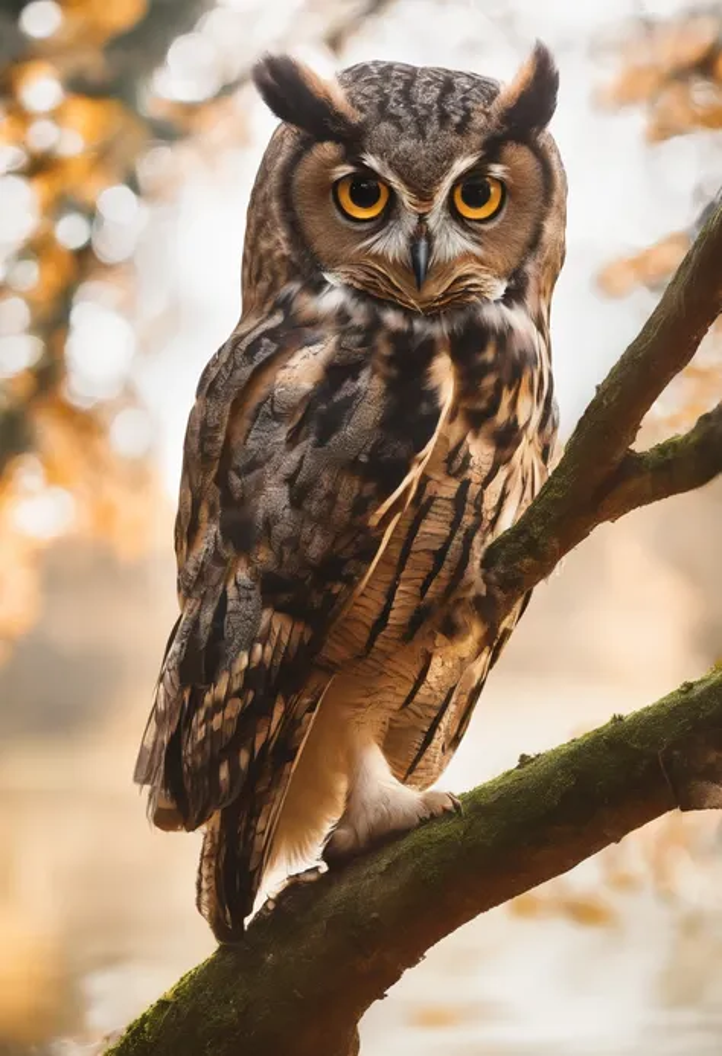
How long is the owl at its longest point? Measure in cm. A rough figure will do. 35 cm
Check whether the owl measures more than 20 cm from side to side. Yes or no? no
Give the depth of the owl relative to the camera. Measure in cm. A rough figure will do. 66 cm
